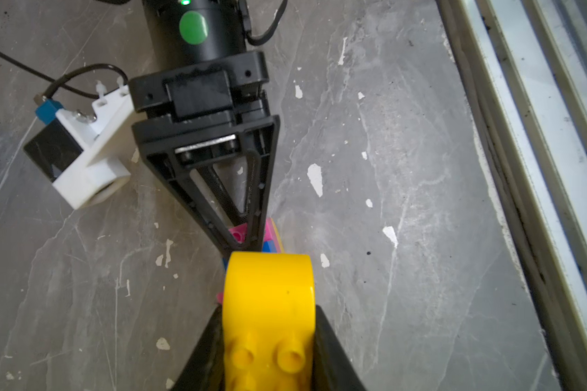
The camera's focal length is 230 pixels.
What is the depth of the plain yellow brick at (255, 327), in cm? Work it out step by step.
Physical span: about 2.9 cm
Opposite edges: (222, 327), (315, 327)
Apparent span = 315 - 222 = 93 px
Depth = focal length * physical span / apparent span = 230 * 2.9 / 93 = 7.2 cm
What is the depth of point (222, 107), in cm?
11.3
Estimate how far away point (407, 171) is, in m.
0.19
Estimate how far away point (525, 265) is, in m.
0.16
